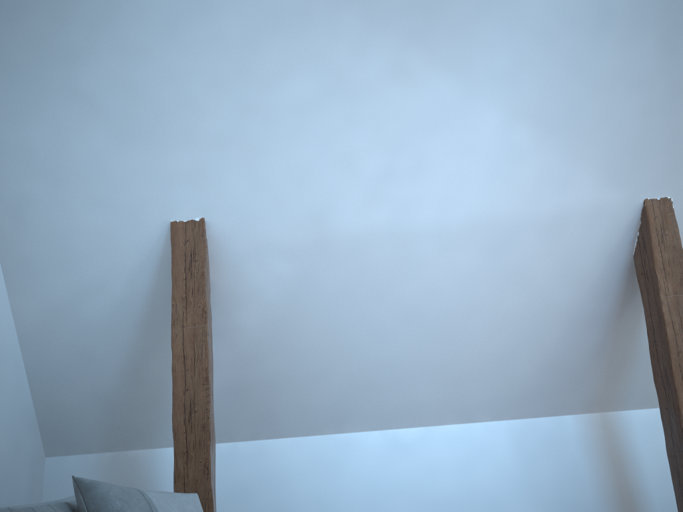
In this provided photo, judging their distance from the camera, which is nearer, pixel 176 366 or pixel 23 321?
pixel 176 366

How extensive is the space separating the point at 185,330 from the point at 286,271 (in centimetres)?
53

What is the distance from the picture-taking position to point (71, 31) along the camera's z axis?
2320 millimetres

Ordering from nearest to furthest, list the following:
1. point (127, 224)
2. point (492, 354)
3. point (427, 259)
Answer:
point (127, 224) → point (427, 259) → point (492, 354)

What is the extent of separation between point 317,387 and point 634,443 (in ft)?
5.77

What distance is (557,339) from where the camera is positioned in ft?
10.0

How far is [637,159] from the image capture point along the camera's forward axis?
2.76 m

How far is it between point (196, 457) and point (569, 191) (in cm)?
205

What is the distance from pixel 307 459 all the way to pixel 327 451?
0.37ft

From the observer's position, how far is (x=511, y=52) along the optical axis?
2.53 m

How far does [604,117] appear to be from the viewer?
267 cm

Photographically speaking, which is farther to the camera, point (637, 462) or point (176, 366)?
point (637, 462)

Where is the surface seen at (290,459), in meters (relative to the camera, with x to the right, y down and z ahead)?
(-0.26, 1.05, 3.06)

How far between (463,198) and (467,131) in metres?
0.31

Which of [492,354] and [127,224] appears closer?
[127,224]

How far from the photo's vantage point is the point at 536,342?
305 centimetres

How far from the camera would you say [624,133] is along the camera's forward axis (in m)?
2.71

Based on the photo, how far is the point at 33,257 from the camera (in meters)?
2.61

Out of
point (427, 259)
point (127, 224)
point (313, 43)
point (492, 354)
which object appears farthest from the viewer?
point (492, 354)

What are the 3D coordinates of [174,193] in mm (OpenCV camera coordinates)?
(-730, -275, 2584)

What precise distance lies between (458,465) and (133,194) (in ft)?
6.93

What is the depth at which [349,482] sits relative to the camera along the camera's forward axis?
3039 millimetres

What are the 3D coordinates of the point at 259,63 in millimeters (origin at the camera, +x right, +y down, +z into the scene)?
(-336, -795, 2436)
